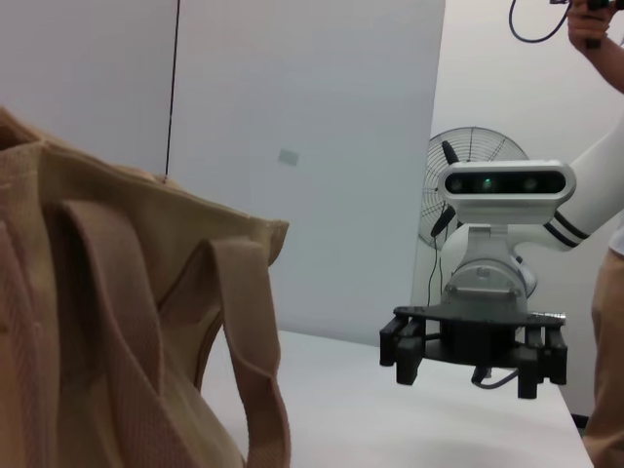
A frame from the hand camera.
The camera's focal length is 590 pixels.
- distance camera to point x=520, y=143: 2442 millimetres
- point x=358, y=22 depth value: 885 millimetres
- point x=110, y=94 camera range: 814 millimetres
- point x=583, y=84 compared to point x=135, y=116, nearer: point x=135, y=116
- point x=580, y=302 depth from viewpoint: 2462 millimetres
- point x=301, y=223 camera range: 935 millimetres
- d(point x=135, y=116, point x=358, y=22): 358 millimetres
